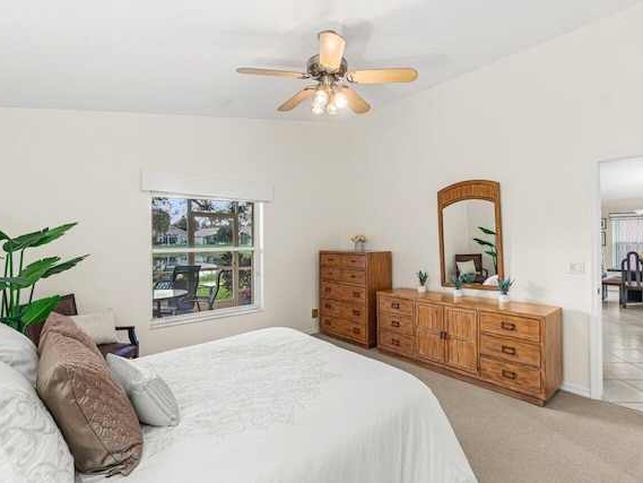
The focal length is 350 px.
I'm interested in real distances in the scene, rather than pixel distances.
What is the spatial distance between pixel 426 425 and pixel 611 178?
22.6 ft

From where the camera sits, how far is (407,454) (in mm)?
1588

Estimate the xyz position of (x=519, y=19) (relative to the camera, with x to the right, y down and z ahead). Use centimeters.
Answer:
(157, -176, 274)

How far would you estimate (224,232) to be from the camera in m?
4.43

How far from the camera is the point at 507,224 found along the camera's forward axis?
3.49m

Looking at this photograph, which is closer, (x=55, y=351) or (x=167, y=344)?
(x=55, y=351)

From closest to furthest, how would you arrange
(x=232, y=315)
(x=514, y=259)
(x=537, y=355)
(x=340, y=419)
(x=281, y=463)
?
(x=281, y=463) < (x=340, y=419) < (x=537, y=355) < (x=514, y=259) < (x=232, y=315)

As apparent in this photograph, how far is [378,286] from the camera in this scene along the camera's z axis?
441 cm

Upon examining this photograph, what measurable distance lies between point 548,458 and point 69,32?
13.2ft

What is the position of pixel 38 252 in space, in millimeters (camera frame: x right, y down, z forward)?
(-2537, 102, 3199)

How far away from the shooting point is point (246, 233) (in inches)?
181

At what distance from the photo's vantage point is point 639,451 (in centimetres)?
219

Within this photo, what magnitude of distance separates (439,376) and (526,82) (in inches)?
117

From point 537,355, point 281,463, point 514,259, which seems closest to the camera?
point 281,463

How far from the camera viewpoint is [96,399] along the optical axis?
1.20 meters

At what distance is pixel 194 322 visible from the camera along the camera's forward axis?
4056 mm

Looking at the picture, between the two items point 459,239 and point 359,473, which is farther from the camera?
point 459,239

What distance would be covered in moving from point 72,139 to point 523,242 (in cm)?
443

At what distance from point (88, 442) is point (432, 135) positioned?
4.08 metres

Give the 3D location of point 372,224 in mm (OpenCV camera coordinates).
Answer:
(715, -236, 4868)

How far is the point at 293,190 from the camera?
482 centimetres

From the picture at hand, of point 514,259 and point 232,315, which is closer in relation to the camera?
point 514,259

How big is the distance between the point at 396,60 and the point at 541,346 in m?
2.75
